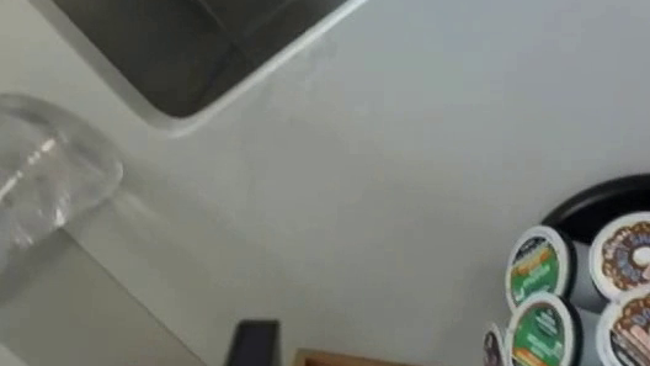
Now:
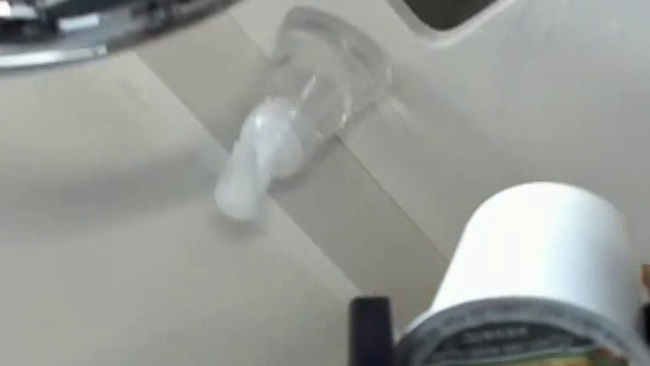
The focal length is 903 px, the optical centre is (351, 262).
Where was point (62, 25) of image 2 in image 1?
out of view
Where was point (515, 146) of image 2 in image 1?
[271, 244]
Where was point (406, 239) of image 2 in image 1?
[161, 352]
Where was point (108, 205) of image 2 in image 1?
out of view
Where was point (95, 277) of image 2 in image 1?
out of view
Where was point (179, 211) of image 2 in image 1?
out of view
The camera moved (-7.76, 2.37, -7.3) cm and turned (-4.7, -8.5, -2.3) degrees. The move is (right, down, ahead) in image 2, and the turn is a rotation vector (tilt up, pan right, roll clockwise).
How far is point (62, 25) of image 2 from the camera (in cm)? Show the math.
Match in image 1: out of view, so can't triangulate
Estimated depth ≈ 24.7 cm
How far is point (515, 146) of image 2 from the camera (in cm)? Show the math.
Match in image 1: (271, 244)
Lens distortion: small
Corrected for the turn = (271, 244) rotated by (4.7, 8.5, 2.3) degrees = (407, 169)
Shift in x = 407 − 515 = -108 px
Pixels from centre = 407 − 351 = 56 px
Depth = (focal length × move right − pixels from centre × move ahead) / shift = (903 × (-7.76) − 56 × (-7.3)) / (-108) = (-7007.28 − (-408.8)) / (-108) = -6598.48 / (-108) = 61.1 cm
